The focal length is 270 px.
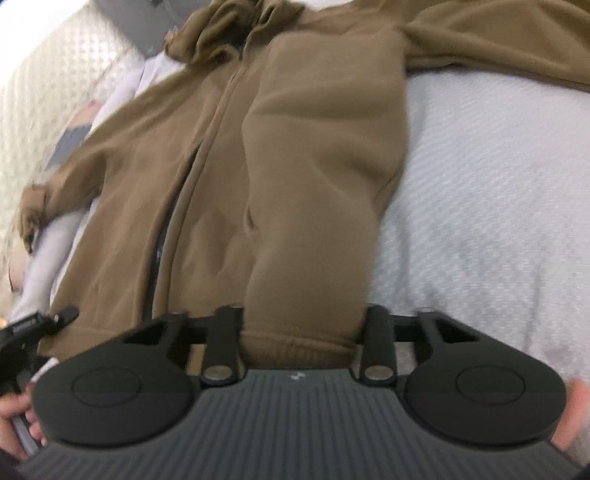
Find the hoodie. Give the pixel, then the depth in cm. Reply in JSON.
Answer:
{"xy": [313, 147], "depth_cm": 14.3}

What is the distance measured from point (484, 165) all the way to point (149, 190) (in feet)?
1.183

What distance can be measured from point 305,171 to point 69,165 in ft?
1.958

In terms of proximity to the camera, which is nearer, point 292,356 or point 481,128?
point 292,356

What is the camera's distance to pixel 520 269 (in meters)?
0.116

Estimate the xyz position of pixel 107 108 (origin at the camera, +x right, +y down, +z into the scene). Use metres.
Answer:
(-0.500, -0.314, 0.536)

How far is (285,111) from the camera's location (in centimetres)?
15.8

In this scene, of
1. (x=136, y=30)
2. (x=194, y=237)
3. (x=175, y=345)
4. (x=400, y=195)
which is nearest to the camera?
(x=175, y=345)

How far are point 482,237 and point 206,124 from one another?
0.326 metres

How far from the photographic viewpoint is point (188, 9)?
1.010m

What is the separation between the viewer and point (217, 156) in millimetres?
269

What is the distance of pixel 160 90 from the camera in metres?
0.453

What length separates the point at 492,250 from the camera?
13.0 centimetres

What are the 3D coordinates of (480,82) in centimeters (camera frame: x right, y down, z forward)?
(16.9, -13.5, 18.6)

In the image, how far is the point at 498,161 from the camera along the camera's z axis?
0.150 meters

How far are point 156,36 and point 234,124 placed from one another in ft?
4.101

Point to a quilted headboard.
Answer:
(48, 74)

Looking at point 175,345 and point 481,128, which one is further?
point 481,128

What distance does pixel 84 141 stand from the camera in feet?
1.469
